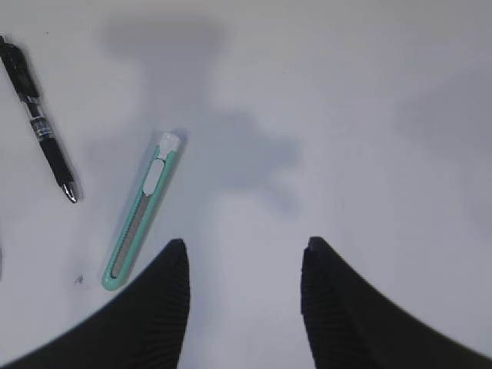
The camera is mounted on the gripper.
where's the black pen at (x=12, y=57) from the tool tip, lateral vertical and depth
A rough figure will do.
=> Left 18 cm, up 3 cm, forward 22 cm.
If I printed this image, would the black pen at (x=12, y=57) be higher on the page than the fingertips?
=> Yes.
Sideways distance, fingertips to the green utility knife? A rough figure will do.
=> Left 8 cm.
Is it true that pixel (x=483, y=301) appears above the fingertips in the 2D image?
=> No.
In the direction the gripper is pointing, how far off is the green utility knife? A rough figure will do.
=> ~15 cm.
